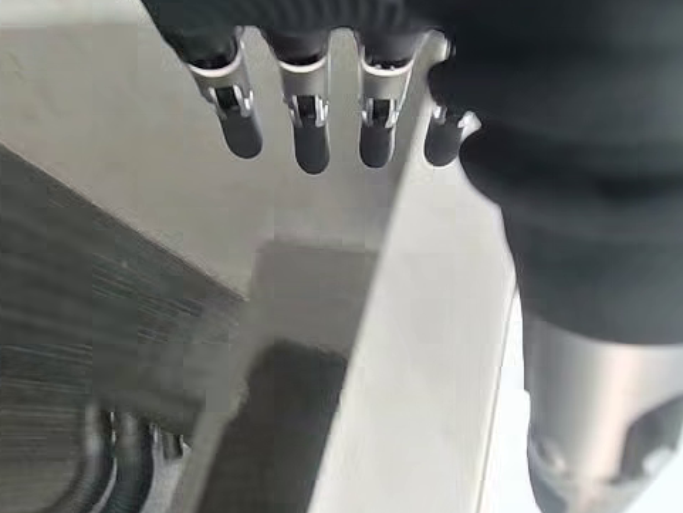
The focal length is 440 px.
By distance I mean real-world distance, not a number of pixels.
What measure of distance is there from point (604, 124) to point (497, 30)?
0.02 meters

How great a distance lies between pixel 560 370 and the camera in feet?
0.24

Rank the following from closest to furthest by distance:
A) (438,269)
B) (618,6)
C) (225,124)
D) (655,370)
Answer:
1. (618,6)
2. (655,370)
3. (225,124)
4. (438,269)

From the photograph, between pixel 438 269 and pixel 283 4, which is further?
pixel 438 269

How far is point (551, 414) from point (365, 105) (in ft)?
0.37

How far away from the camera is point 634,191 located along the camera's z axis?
5.1 centimetres

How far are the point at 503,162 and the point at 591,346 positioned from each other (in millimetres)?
32

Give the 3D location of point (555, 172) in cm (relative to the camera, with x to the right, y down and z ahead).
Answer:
(2.8, -1.1, 5.6)

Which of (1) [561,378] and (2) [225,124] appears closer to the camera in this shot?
(1) [561,378]

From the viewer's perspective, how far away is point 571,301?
65mm

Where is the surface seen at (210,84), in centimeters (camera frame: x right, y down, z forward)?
(-4.0, -5.2, 13.7)

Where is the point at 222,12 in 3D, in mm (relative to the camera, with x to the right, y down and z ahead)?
(-21, -43, 80)

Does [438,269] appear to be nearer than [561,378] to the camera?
No

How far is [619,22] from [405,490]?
18.9cm

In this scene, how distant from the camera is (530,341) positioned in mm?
78

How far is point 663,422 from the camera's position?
0.224 ft

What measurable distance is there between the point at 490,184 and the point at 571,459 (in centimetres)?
5.4

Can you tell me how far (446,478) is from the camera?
191 millimetres

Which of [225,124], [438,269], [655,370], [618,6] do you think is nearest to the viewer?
[618,6]

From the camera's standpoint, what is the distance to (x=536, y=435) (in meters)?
0.09

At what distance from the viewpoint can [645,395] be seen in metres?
0.07

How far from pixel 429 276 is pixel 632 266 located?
15.3 cm

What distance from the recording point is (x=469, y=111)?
6.4cm
